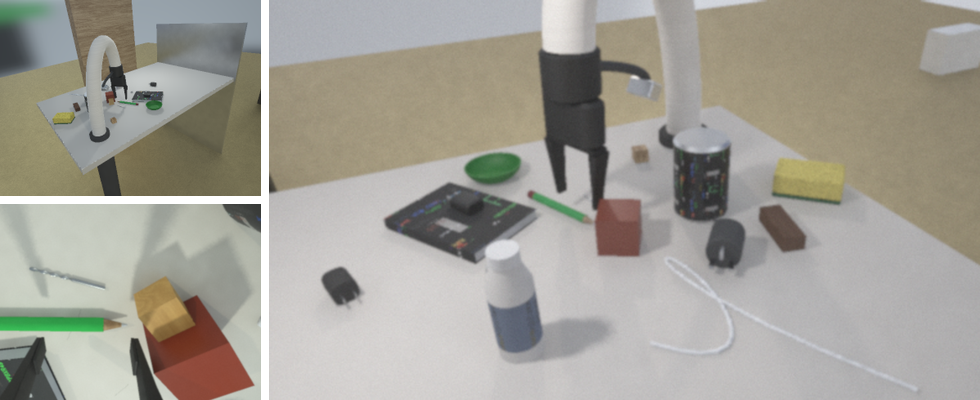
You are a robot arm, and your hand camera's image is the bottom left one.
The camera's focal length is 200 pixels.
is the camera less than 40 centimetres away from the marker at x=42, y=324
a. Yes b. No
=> a.
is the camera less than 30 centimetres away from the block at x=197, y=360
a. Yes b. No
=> a.
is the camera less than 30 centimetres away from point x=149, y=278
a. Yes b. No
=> a.
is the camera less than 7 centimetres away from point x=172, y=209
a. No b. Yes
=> a.
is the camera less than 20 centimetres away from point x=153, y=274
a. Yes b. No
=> a.
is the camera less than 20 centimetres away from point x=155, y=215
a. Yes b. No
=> a.
